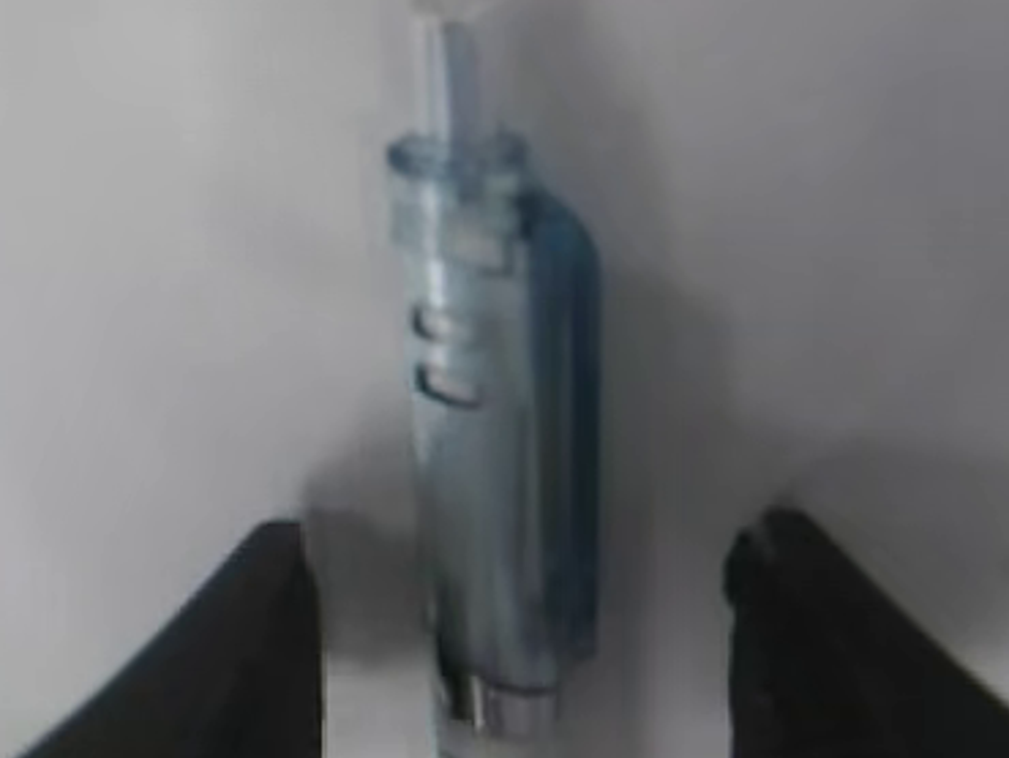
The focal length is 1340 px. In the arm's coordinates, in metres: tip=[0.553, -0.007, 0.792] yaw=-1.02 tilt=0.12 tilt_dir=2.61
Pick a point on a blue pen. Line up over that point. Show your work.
Blue pen: pixel (489, 573)
Going straight down, the gripper lands at: (521, 555)
Error right in the image ≈ -0.002 m
Error up in the image ≈ 0.006 m
Image right, in the arm's axes = (cos(yaw), sin(yaw)) = (cos(-1.02), sin(-1.02)) = (0.523, -0.852)
Image up, in the arm's axes = (-sin(yaw), cos(yaw)) = (0.852, 0.523)
Move = error right × image right + error up × image up = -0.002 × (0.523, -0.852) + 0.006 × (0.852, 0.523) = (0.004, 0.005) m
New position = tip + move = (0.553, -0.007) + (0.004, 0.005) = (0.557, -0.002) m
Length of the move = √(0.004² + 0.005²) = 0.006 m
Lined up already (within 0.02 m)? 0.006 < 0.02, so yes
